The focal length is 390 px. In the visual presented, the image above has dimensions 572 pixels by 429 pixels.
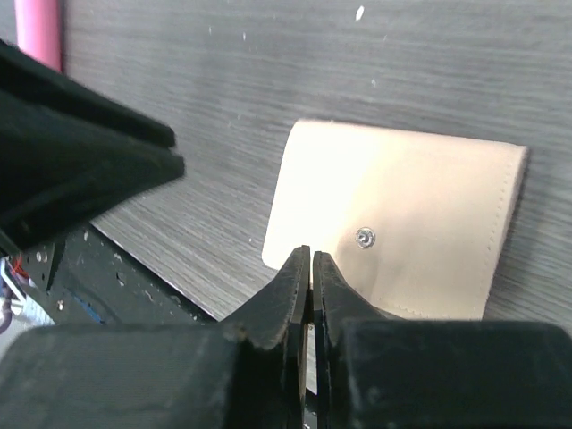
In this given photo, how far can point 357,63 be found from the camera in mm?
190

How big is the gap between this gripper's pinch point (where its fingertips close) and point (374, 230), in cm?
3.5

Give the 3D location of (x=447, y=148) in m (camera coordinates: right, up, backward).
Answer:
(0.064, 0.026, -0.148)

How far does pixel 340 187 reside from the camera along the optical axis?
178 millimetres

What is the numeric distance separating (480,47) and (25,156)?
18.4 centimetres

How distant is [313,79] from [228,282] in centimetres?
13.0

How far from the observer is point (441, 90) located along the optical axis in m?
0.163

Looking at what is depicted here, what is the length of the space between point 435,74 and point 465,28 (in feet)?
0.071

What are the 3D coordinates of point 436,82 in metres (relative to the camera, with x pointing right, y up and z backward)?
(0.066, 0.058, -0.164)

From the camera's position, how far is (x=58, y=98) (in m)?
0.172

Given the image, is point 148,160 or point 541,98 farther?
point 148,160

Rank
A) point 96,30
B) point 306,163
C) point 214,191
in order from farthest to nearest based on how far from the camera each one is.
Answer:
1. point 96,30
2. point 214,191
3. point 306,163

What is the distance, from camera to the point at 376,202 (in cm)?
16.6

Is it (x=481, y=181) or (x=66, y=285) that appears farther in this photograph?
(x=66, y=285)

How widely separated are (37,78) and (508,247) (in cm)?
20.1

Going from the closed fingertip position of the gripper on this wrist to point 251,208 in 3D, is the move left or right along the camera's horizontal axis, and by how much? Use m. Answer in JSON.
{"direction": "left", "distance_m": 0.029}

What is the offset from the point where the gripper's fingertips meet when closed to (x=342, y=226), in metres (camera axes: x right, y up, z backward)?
(0.017, 0.012, -0.027)

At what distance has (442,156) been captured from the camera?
0.489 feet

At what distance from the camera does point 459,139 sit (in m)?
0.148

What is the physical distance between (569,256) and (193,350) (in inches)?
5.85

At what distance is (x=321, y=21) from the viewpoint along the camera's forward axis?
204 mm

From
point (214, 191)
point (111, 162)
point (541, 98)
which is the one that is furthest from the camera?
point (214, 191)

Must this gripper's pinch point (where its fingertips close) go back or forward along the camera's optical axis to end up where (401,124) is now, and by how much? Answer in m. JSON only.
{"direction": "forward", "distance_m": 0.025}

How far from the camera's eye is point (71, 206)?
0.180 meters

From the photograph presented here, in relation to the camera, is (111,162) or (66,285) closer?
(111,162)

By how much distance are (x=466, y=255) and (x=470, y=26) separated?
0.096 m

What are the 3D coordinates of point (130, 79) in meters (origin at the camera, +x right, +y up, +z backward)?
(-0.123, 0.107, -0.318)
